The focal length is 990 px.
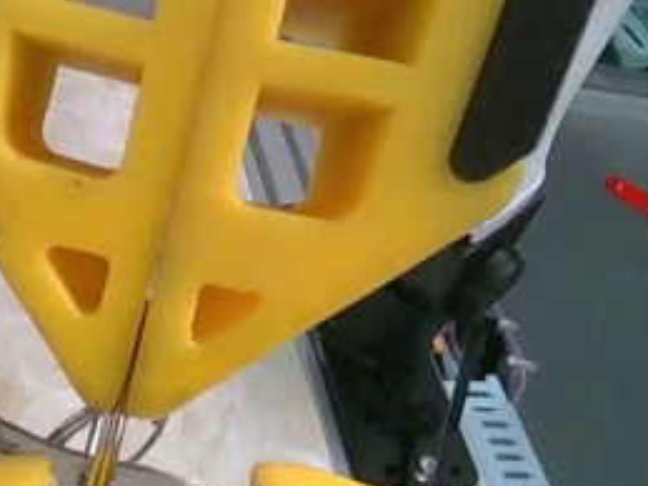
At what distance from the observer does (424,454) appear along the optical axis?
0.552 metres

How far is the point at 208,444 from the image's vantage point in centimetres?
51.1

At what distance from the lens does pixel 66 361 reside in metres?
0.084

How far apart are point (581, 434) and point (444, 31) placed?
584 millimetres

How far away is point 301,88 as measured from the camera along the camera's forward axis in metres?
0.075

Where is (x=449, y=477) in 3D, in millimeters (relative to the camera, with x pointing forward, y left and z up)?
(558, -64, -123)

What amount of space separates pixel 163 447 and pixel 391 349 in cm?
13.9

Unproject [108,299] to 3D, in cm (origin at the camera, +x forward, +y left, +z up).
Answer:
(8.2, 1.8, -0.5)

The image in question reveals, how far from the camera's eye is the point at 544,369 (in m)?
0.652

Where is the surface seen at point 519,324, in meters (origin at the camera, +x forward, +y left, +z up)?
(0.674, -0.122, -0.051)

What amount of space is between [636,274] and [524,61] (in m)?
0.719

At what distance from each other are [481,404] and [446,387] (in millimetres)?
29

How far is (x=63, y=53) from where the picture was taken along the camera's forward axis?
2.98 inches

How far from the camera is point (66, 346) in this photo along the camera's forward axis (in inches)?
3.28

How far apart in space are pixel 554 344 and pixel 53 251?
0.619 metres

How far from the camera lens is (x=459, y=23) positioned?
0.074 meters

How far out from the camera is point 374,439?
550mm
